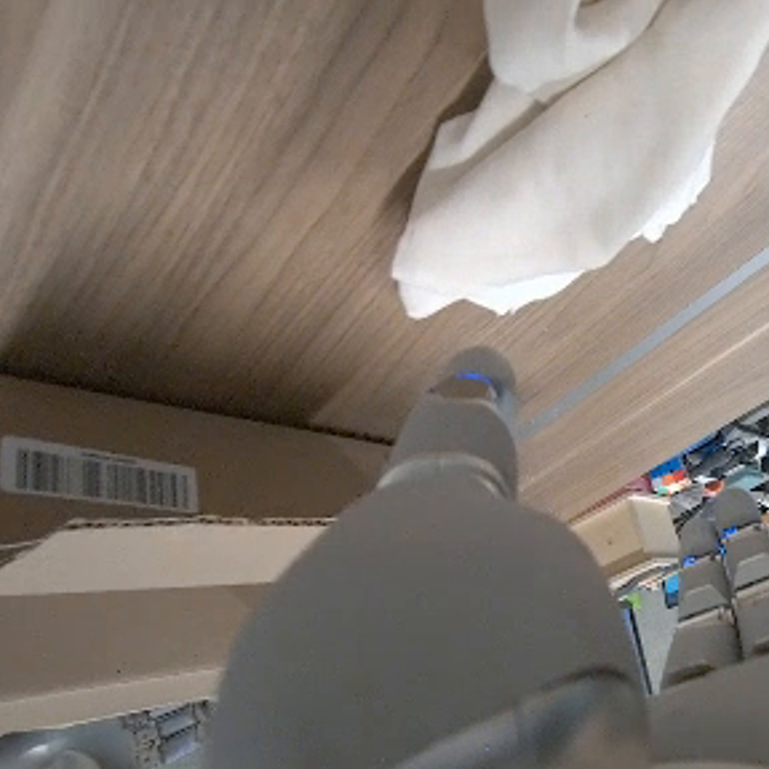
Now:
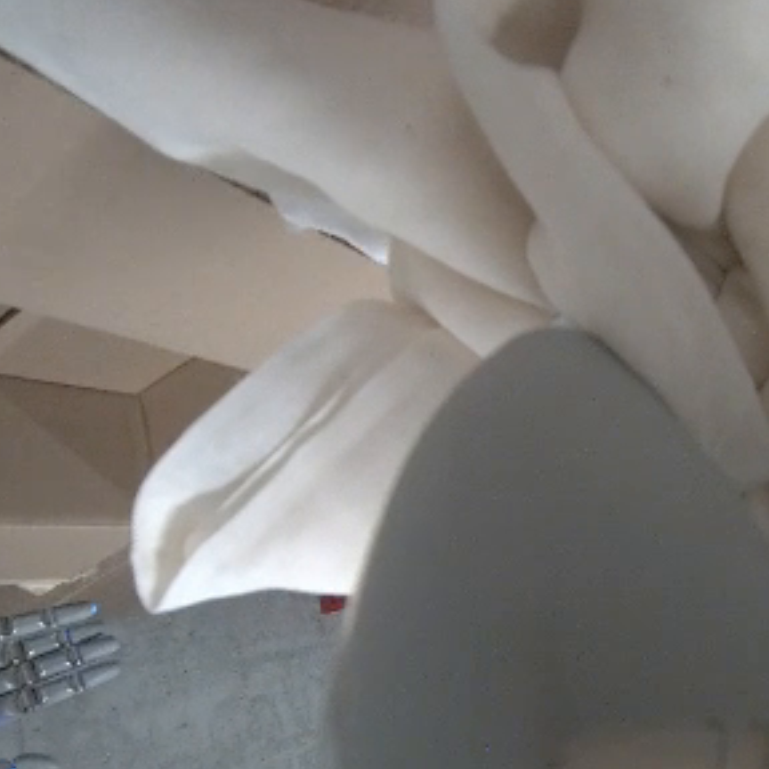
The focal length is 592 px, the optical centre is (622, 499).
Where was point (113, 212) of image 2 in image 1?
[284, 548]
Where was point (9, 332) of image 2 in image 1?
hidden
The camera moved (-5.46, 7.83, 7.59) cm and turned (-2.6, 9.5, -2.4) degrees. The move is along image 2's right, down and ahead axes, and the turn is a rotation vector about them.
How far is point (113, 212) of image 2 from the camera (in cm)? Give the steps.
Match in image 1: (284, 548)
Lens distortion: small, but non-square pixels can throw off triangulation
Estimated depth ≈ 17.2 cm
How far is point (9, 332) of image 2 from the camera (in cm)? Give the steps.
Match in image 1: hidden, so can't triangulate
Estimated depth ≈ 33.7 cm
